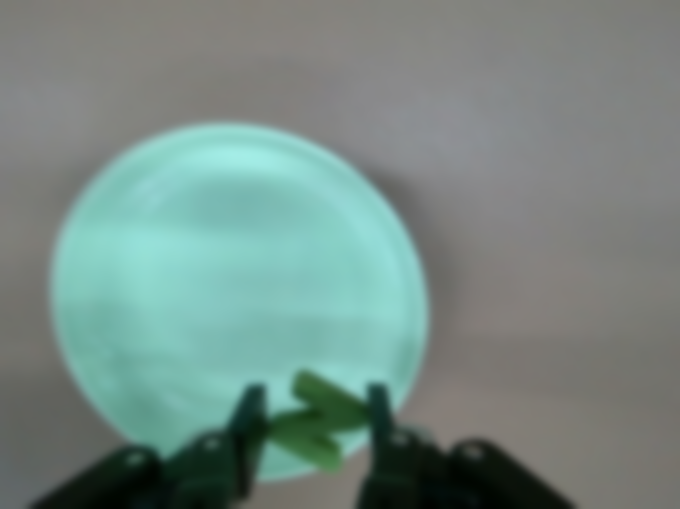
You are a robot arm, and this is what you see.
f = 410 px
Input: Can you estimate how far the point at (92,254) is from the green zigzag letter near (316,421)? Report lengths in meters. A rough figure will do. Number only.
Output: 0.16
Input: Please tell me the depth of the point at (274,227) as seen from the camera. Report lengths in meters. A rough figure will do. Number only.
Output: 0.23
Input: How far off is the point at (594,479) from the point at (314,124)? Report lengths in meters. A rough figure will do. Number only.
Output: 0.28
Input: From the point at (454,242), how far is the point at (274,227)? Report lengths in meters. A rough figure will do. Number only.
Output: 0.10
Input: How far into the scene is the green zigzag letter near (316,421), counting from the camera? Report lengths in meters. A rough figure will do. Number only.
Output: 0.15
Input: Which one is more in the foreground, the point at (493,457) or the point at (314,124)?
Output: point at (493,457)
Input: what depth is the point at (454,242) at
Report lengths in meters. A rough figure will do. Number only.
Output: 0.23
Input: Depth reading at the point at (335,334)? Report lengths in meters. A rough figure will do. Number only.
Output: 0.24
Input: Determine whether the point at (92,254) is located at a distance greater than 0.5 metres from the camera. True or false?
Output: false
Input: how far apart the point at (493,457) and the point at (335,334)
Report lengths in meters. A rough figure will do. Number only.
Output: 0.14
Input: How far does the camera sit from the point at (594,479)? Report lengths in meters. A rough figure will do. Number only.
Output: 0.26
